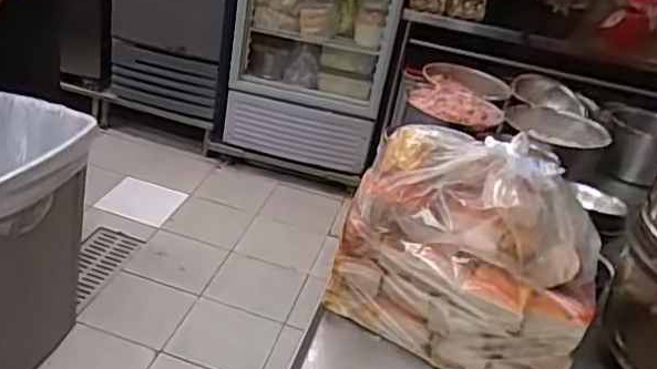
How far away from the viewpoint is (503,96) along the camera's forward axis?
1654 mm

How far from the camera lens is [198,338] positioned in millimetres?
2106

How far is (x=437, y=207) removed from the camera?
0.798 m

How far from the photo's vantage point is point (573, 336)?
795 millimetres

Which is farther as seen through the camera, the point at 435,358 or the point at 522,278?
the point at 435,358

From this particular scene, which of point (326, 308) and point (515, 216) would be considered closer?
point (515, 216)

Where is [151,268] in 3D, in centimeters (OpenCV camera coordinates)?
(-65.4, 31.2, 238.4)

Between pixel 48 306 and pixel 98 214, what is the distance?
0.666m

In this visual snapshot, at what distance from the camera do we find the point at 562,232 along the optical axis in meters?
0.805

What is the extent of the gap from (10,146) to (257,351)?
979 millimetres

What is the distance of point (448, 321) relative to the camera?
848 mm

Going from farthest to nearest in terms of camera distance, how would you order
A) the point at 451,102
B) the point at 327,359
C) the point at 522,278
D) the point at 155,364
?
the point at 155,364
the point at 451,102
the point at 327,359
the point at 522,278

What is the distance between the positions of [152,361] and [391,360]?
4.307 ft

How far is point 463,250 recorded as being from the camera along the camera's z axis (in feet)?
2.637

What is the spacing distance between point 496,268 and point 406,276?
0.114m

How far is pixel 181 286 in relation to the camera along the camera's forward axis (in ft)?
7.638

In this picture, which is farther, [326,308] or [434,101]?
[434,101]

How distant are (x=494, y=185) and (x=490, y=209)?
2.8cm

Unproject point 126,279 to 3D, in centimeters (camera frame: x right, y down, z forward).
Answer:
(-72.2, 34.3, 230.4)

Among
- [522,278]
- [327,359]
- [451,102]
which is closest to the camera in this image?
[522,278]

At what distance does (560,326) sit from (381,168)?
0.273 metres

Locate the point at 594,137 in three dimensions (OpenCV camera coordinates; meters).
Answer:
(0.549, -0.098, 1.479)

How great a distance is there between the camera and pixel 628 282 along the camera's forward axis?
2.980 ft
